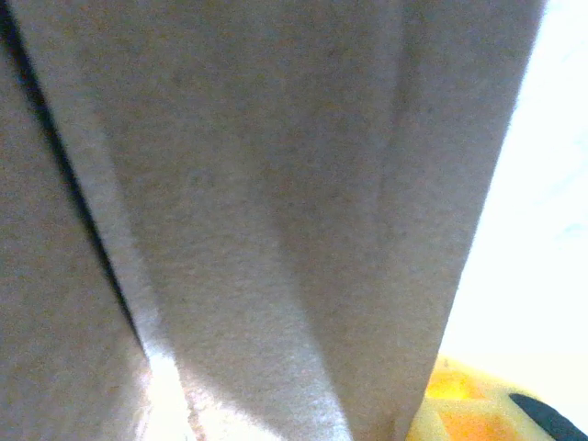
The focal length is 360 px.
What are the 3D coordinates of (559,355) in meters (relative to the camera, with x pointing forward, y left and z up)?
(0.216, -0.160, -0.081)

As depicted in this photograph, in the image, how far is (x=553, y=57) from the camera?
0.141 m

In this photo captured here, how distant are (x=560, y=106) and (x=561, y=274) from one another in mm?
91

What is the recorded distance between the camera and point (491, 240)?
0.613 ft

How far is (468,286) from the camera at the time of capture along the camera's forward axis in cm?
20.4

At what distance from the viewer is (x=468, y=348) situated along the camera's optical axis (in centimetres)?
22.9

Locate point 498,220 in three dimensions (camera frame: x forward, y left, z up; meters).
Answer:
(0.181, -0.103, 0.000)

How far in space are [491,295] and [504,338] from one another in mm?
37

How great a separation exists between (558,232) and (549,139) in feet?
0.166

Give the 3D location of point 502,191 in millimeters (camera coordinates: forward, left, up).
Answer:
(173, -100, 14)

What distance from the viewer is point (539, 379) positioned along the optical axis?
0.753ft

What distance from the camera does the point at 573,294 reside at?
0.192 meters

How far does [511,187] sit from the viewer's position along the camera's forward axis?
0.171 m

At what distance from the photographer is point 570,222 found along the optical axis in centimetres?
17.3

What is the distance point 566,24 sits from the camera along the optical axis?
0.135 meters
